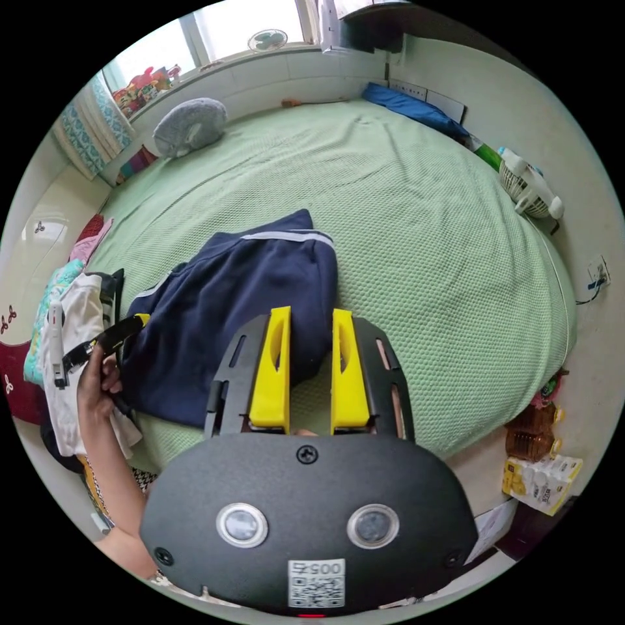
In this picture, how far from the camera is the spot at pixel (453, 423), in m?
0.177m.
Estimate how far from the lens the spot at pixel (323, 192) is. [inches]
11.8in.
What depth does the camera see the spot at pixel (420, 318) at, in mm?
216mm.
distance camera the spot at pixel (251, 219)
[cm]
30.2cm.
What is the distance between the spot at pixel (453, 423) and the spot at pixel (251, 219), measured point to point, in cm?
46.5cm.
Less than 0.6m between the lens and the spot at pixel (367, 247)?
Yes.
